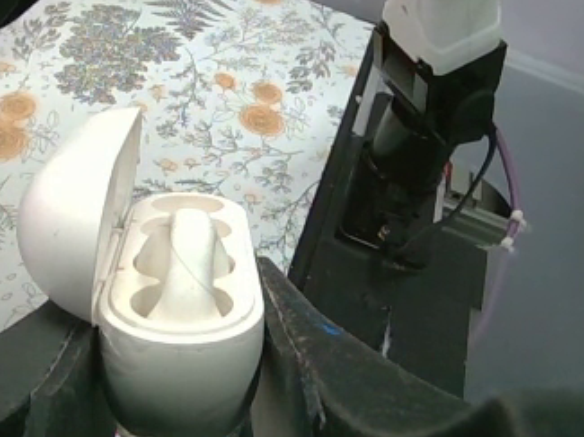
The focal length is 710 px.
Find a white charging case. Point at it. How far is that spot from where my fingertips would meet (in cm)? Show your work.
Where the fingertips would meet: pixel (184, 268), depth ~ 14.9 cm
White charging case: pixel (159, 267), depth ~ 10.6 cm
Ahead = object depth - fingertip depth = 10.6 - 14.9 = -4.3 cm
Right of the fingertips ~ -0.3 cm
Down from the fingertips ~ -0.5 cm
Straight-line distance = sqrt(ahead**2 + right**2 + down**2) = sqrt((-4.3)**2 + (-0.3)**2 + (-0.5)**2) = 4.3 cm
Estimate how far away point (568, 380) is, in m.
0.476
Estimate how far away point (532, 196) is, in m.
0.609
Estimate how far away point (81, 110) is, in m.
0.567
